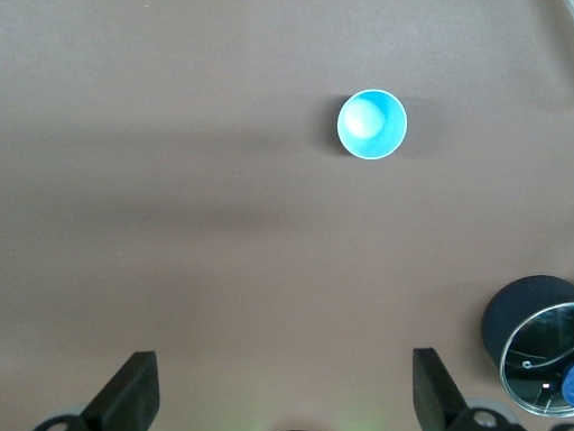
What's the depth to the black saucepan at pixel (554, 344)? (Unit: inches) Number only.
21.0
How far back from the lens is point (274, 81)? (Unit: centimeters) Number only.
54.7
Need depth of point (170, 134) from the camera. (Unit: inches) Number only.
22.7
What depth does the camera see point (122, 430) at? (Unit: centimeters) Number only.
12.9
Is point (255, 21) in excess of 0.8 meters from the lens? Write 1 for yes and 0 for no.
0
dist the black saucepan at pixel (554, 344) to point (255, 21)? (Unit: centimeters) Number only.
55.1
